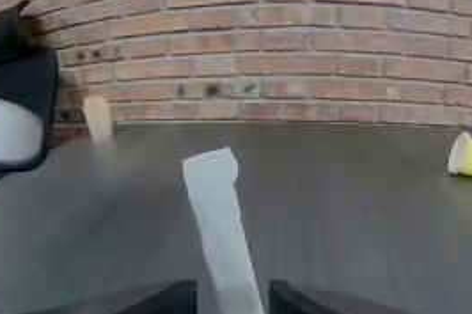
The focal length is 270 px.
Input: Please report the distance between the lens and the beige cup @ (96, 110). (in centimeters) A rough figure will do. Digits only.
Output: 60
